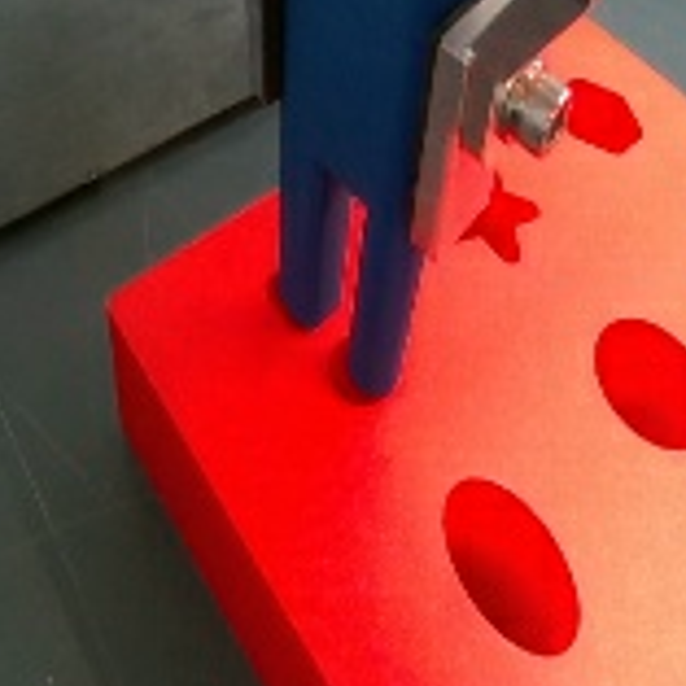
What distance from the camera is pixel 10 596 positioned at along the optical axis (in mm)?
196

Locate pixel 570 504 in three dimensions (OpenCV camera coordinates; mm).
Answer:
(58, 31, 180)

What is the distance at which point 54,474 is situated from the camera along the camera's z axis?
214 mm

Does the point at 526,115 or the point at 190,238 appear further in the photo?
the point at 190,238

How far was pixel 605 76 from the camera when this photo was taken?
0.908 feet

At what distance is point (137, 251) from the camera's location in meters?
0.261

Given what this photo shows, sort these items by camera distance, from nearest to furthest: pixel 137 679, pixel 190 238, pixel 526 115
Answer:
pixel 526 115
pixel 137 679
pixel 190 238

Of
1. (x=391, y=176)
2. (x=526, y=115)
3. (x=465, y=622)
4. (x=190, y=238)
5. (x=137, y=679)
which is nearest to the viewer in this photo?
(x=526, y=115)

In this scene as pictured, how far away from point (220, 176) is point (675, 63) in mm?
275

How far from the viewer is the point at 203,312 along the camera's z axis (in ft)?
0.628

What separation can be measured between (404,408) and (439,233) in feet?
0.190

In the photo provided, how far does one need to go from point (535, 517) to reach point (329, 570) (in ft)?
0.179

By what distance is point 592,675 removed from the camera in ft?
0.527

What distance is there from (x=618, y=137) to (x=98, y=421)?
212mm

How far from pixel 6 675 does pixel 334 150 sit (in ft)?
0.454

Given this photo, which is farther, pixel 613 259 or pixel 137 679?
pixel 613 259

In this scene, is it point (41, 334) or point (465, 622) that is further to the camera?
point (41, 334)

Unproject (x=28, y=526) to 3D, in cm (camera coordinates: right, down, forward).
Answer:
(-9.5, 4.1, 20.6)

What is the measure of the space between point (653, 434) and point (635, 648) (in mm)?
79

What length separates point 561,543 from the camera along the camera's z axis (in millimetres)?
175

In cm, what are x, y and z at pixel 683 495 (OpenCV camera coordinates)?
(9.1, 3.0, 18.7)

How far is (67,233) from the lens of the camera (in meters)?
0.260

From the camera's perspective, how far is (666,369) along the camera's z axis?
0.718 feet
